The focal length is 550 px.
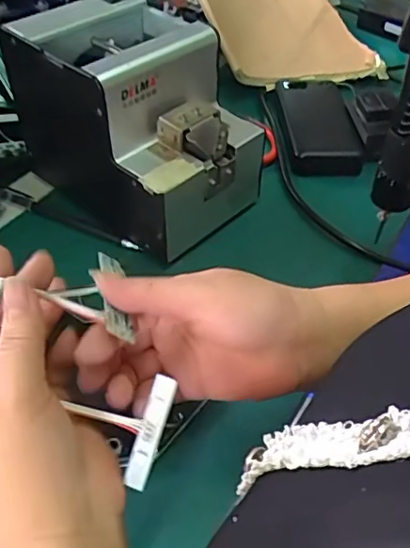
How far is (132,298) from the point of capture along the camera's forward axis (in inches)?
11.42

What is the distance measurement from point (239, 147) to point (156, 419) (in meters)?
0.268

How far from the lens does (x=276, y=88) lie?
653 millimetres

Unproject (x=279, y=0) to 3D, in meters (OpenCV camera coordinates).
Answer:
(0.122, -0.442, 0.903)

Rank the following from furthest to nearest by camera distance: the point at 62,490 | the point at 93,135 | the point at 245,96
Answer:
1. the point at 245,96
2. the point at 93,135
3. the point at 62,490

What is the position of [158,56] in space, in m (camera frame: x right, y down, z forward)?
(-0.035, -0.167, 0.432)

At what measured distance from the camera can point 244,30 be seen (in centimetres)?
85.8

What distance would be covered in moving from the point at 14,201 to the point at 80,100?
15.7 centimetres

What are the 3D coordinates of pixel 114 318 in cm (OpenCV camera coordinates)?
(-4.7, 2.3, 28.8)

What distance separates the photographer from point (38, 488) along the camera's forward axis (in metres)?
0.227

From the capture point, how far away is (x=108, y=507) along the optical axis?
9.65 inches

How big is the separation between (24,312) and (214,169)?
0.773 feet

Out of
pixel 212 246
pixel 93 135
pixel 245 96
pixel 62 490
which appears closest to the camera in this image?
pixel 62 490

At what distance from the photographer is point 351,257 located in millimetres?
485

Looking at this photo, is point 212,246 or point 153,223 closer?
point 153,223

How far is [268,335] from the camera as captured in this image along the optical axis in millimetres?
292

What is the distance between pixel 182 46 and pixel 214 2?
39.7cm

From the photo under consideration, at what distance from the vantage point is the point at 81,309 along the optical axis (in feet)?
0.916

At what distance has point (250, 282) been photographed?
30.7 centimetres

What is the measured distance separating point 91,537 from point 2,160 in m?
0.411

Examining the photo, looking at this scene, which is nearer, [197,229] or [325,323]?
[325,323]

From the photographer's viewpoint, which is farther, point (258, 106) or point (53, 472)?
point (258, 106)

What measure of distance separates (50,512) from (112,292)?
10.9cm
